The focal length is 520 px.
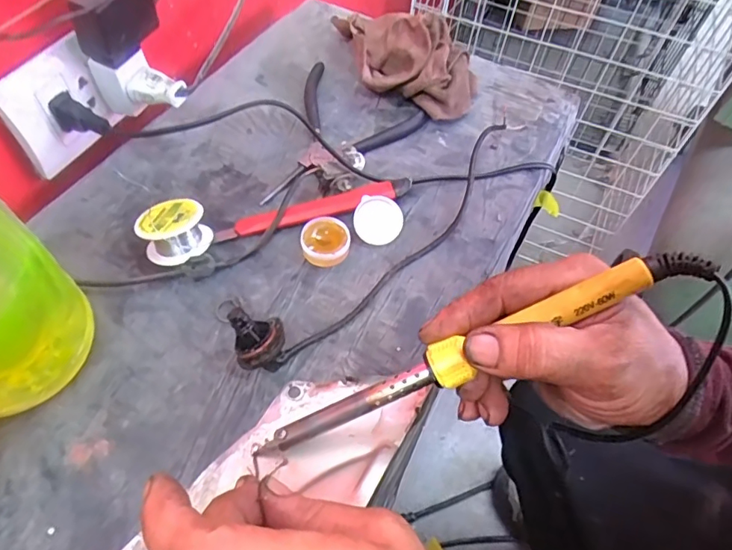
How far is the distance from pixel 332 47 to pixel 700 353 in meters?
0.392

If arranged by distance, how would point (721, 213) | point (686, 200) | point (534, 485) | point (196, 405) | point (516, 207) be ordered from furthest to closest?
point (686, 200) → point (721, 213) → point (534, 485) → point (516, 207) → point (196, 405)

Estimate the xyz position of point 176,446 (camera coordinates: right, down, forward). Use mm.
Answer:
(-106, 96, 288)

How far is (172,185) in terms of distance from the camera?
0.384m

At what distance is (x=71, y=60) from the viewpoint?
1.170 feet

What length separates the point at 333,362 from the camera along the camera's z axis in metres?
0.317

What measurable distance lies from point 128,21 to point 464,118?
260 millimetres

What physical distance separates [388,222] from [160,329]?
16.6 centimetres

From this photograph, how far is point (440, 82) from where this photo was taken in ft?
1.377

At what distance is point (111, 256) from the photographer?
34.9 centimetres

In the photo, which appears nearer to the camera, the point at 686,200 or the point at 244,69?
the point at 244,69

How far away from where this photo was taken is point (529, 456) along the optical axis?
0.437 metres

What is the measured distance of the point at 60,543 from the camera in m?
0.261

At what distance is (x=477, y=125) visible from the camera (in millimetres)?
439

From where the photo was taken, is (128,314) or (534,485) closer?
(128,314)

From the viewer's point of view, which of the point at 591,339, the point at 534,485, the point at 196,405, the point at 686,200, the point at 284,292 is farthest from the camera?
the point at 686,200

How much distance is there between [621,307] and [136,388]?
268 millimetres

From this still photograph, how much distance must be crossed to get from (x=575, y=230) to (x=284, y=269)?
85.4 cm

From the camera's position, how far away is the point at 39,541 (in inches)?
10.28

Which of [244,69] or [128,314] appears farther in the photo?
[244,69]

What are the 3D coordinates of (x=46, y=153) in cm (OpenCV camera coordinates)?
(-22.4, -8.5, 36.2)

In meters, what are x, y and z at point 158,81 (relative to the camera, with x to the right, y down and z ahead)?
(-0.150, -0.140, 0.374)
